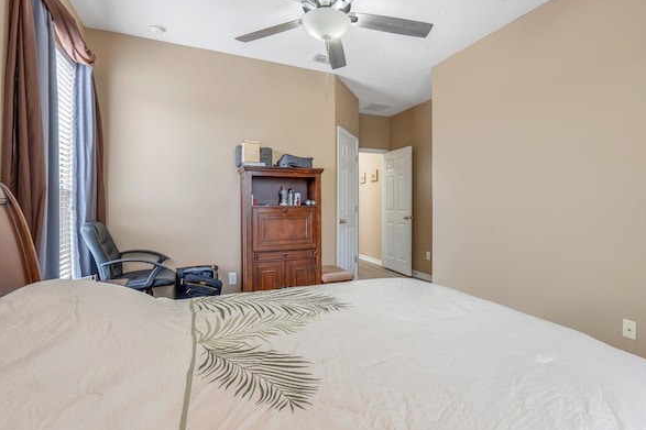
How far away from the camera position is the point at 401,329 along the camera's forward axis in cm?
119

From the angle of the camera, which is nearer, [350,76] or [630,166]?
[630,166]

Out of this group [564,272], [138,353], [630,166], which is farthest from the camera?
[564,272]

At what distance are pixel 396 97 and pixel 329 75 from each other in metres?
1.29

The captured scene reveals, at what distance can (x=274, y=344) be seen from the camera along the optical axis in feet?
3.53

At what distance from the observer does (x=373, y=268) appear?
19.2 feet

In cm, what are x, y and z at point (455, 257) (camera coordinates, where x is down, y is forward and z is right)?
(48, 348, 149)

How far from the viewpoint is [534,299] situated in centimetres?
265

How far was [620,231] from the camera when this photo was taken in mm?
2089

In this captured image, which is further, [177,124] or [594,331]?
[177,124]

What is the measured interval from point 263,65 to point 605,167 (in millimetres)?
3429

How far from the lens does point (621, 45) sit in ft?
6.75

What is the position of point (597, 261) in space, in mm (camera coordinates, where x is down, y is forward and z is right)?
(336, 2221, 1999)

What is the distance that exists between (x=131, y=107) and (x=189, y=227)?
1344 mm

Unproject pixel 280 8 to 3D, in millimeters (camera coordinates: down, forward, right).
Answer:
(-1747, 2645, -358)

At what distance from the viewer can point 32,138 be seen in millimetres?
1789

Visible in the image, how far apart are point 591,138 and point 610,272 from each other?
3.19 ft

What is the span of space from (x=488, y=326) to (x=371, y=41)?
2.95 metres

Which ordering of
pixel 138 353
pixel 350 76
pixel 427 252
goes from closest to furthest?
1. pixel 138 353
2. pixel 350 76
3. pixel 427 252

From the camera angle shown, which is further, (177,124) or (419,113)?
(419,113)

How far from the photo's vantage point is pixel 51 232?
1976 mm

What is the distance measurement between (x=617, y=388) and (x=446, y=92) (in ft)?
11.2

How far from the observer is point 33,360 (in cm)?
84
